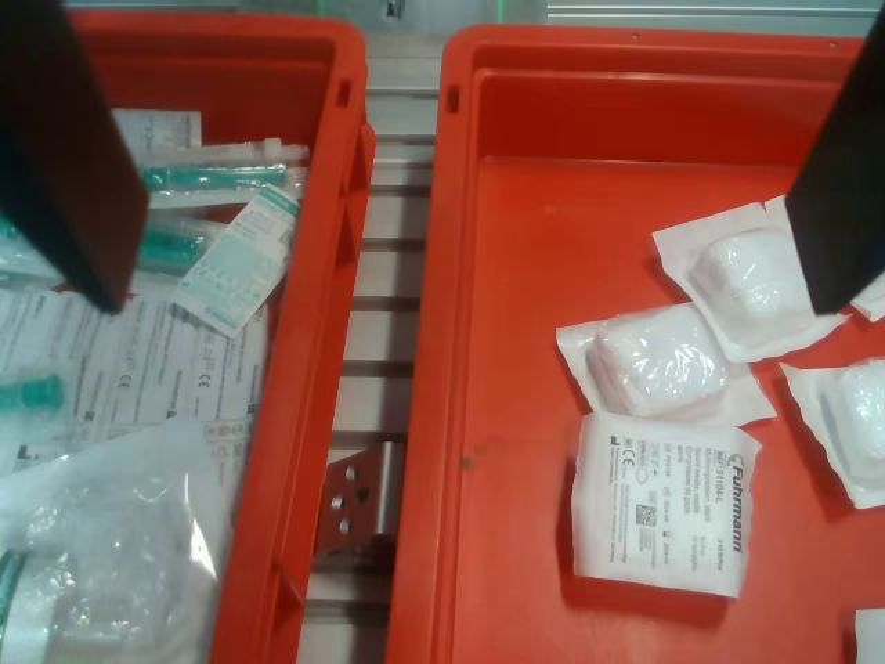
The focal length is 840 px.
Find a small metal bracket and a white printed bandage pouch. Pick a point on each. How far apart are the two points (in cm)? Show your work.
Small metal bracket: pixel (364, 483), depth: about 36.1 cm
White printed bandage pouch: pixel (661, 504), depth: about 35.3 cm
Gap across the image: about 12.5 cm
Depth gap = 36.1 - 35.3 = 0.8 cm
Distance = sqrt(gap across the image^2 + depth gap^2) = sqrt(12.5^2 + 0.8^2) = 12.5 cm
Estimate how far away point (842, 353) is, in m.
0.423
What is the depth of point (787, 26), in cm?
54.9
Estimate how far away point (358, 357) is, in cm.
42.7
